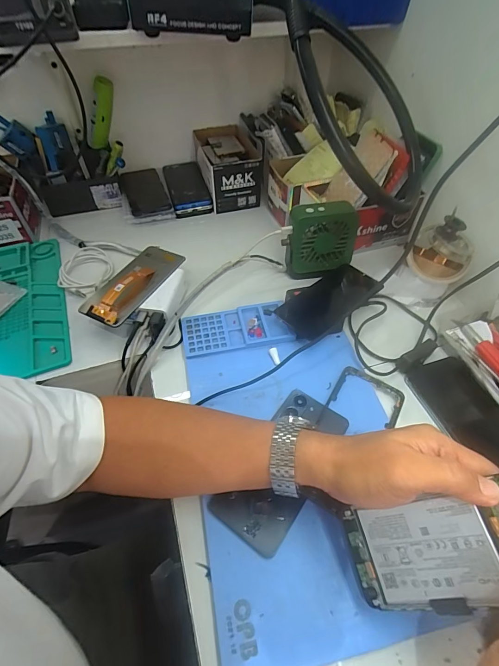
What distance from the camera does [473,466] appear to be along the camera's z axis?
0.24 m

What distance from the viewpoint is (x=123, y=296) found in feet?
1.50

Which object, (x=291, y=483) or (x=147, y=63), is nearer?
(x=291, y=483)

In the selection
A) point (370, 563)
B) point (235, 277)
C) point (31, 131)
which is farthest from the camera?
point (31, 131)

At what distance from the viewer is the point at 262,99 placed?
0.67m

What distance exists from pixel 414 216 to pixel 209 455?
0.51 meters

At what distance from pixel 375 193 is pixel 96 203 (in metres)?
0.52

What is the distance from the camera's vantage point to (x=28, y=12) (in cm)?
37.4

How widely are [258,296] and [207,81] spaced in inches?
14.73

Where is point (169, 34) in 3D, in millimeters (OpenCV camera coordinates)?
(-100, -372, 426)

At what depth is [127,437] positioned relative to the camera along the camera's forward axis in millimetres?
309

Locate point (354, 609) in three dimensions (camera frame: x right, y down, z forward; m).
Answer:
(0.087, 0.230, 0.284)

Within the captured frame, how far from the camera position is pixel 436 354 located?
18.15 inches

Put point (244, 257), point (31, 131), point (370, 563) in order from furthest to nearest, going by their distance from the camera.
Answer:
point (31, 131)
point (244, 257)
point (370, 563)

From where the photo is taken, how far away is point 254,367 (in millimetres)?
437

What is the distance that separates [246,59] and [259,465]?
596 millimetres

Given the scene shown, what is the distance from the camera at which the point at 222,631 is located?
27.5 centimetres

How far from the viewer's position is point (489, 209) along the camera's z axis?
493 millimetres

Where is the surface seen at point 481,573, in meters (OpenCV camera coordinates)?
(0.154, 0.160, 0.227)

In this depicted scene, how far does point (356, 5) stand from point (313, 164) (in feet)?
0.72

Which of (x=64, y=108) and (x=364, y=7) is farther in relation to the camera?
(x=64, y=108)

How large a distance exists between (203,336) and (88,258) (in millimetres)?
272

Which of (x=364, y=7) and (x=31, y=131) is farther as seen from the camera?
(x=31, y=131)
